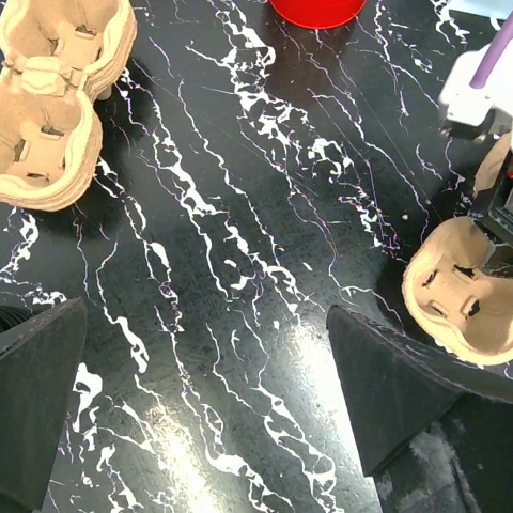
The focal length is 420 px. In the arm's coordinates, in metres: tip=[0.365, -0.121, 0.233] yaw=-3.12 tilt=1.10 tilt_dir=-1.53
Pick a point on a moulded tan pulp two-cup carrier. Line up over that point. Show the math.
Moulded tan pulp two-cup carrier: pixel (484, 317)
Spot straight below the gripper: (216, 341)
Offset right in the picture ≈ 0.225 m
Offset up in the picture ≈ 0.020 m
Picture right, in the arm's axes = (cos(yaw), sin(yaw)) = (cos(-3.12), sin(-3.12)) = (-1.000, -0.022)
Picture up, in the arm's axes = (-sin(yaw), cos(yaw)) = (0.022, -1.000)
Move = offset right × picture right + offset up × picture up = 0.225 × (-1.000, -0.022) + 0.020 × (0.022, -1.000) = (-0.225, -0.025) m
Goal = tip + move = (0.365, -0.121) + (-0.225, -0.025) = (0.140, -0.146) m
Distance to move = √((-0.225)² + (-0.025)²) = 0.226 m
Lined up before moving (within 0.02 m)? 0.226 ≥ 0.02, so no
